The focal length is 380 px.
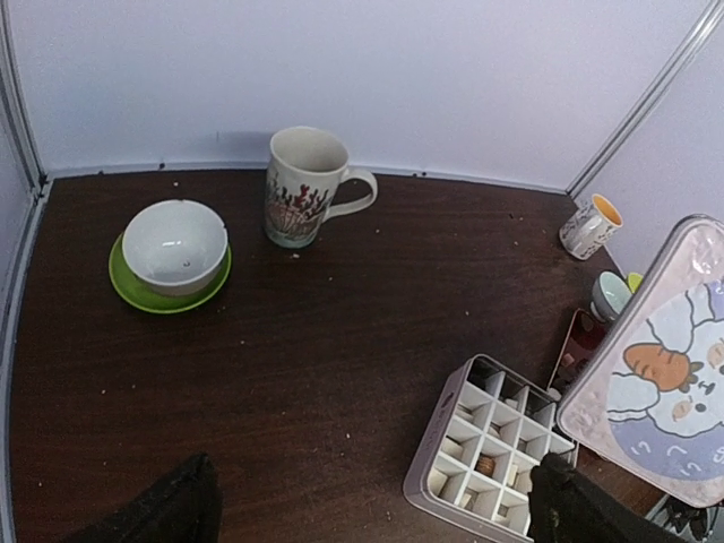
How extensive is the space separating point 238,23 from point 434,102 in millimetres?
346

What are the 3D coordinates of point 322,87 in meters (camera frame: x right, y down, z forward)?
(-0.073, -0.289, 0.513)

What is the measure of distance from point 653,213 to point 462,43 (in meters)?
0.613

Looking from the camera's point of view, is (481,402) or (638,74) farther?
(638,74)

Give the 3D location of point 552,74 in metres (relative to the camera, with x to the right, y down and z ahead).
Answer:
(0.340, -0.391, 0.589)

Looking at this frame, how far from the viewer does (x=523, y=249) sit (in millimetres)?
671

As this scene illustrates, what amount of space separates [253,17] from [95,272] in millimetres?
374

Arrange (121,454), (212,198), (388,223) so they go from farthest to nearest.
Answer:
(388,223)
(212,198)
(121,454)

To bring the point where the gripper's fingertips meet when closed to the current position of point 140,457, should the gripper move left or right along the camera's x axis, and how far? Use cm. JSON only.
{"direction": "left", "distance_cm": 22.2}

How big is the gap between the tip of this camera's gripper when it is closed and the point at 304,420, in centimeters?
30.4

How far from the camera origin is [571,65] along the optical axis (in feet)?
1.895

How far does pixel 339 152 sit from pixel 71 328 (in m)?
0.374

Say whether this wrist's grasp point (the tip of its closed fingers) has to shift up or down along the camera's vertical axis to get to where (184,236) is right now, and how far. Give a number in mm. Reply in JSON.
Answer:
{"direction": "up", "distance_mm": 106}

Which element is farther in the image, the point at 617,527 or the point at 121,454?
the point at 121,454

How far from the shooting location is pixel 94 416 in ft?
0.965

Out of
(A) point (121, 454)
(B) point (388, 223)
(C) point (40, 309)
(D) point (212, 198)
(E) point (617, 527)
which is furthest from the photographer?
(B) point (388, 223)

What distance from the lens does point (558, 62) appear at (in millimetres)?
570

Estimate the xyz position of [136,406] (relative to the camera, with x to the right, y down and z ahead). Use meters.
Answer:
(-0.236, 0.125, 0.318)

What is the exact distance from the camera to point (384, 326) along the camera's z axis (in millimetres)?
474

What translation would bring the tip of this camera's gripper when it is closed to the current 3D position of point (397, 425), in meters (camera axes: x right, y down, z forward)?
(0.028, 0.107, 0.310)

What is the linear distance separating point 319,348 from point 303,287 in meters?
0.084

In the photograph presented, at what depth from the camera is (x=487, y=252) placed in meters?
0.627

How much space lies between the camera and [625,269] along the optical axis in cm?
81.8

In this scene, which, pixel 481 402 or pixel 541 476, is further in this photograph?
pixel 481 402

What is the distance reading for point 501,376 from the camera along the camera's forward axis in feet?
1.396

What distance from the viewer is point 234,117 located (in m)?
0.508

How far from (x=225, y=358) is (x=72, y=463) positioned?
0.202 meters
